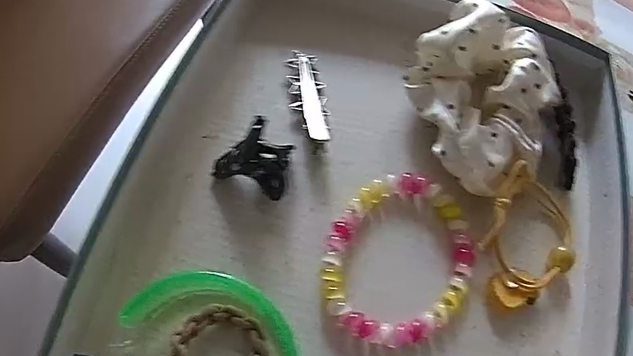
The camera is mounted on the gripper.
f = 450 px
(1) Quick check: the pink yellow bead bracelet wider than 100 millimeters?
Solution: no
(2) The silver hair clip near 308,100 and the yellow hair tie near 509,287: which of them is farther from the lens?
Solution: silver hair clip
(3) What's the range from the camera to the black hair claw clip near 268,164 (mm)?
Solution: 183
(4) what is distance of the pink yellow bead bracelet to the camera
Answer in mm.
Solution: 178
